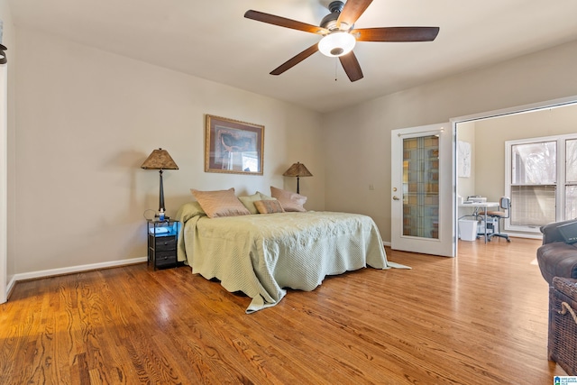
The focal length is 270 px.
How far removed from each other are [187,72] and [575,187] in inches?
284

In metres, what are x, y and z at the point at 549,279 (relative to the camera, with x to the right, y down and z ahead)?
(1.79, 0.59, 1.86)

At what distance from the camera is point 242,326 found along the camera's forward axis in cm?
189

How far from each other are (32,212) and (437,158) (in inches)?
204

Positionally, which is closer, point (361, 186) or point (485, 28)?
point (485, 28)

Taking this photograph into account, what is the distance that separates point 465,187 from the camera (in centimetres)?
622

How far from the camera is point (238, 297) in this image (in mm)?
2439

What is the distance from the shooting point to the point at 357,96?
4.72m

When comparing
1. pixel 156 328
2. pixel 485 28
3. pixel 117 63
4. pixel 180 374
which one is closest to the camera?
pixel 180 374

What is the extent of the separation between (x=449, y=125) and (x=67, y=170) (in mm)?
4942

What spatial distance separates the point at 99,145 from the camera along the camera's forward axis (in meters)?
3.21

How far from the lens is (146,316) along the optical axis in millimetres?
2037

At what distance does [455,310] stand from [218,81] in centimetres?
407

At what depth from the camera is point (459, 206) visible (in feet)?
18.9

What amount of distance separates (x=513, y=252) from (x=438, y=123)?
237 centimetres

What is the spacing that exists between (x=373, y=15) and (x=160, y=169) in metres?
2.99

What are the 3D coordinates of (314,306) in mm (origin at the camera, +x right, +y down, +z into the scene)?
(213, 943, 2252)

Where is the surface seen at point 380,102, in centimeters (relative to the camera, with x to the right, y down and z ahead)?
(163, -159, 477)

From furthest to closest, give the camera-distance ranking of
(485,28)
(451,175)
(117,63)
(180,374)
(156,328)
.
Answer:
(451,175), (117,63), (485,28), (156,328), (180,374)

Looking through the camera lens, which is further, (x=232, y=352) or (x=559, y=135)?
(x=559, y=135)

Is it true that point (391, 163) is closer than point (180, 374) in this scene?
No

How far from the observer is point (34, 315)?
205cm

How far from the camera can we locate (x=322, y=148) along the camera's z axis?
578 cm
